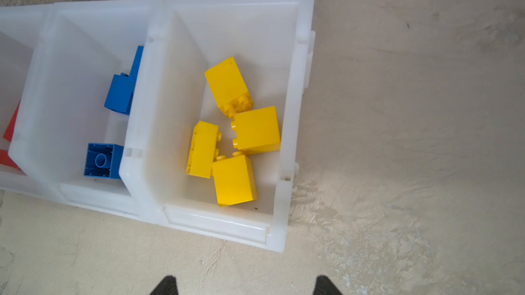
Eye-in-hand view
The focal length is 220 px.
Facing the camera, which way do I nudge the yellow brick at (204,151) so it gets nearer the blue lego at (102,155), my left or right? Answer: right
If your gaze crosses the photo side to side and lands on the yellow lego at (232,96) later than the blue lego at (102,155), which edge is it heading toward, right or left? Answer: right
